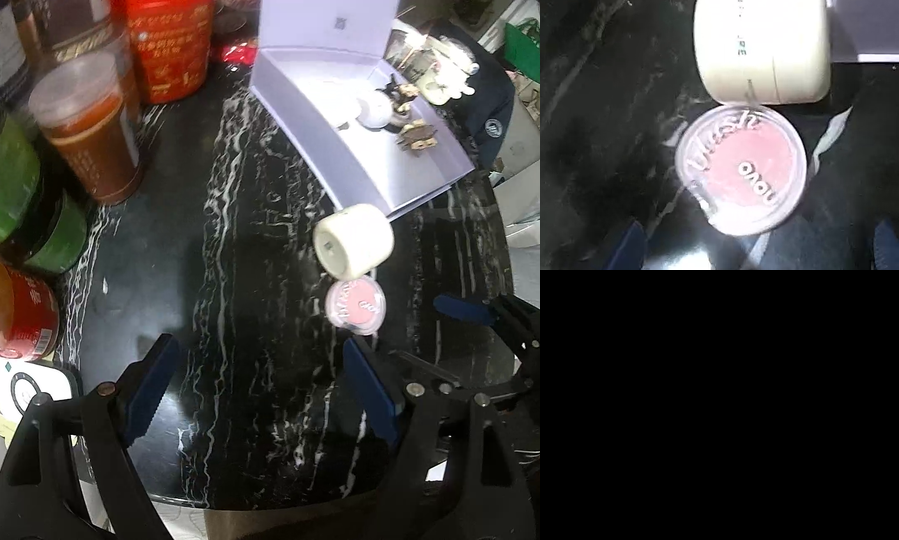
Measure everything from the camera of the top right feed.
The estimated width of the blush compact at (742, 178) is 0.045 m.
